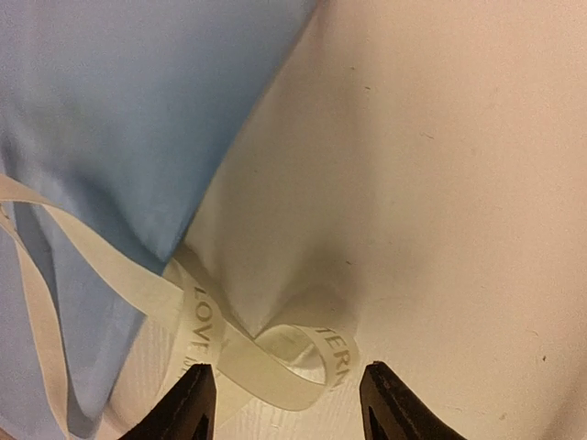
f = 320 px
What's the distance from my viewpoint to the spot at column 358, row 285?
About 15.4 centimetres
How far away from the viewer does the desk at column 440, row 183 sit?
About 15.1 centimetres
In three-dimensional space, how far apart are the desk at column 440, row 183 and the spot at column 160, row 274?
About 14.7 centimetres
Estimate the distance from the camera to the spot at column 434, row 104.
About 15.0 centimetres
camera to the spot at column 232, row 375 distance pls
About 15.9 centimetres
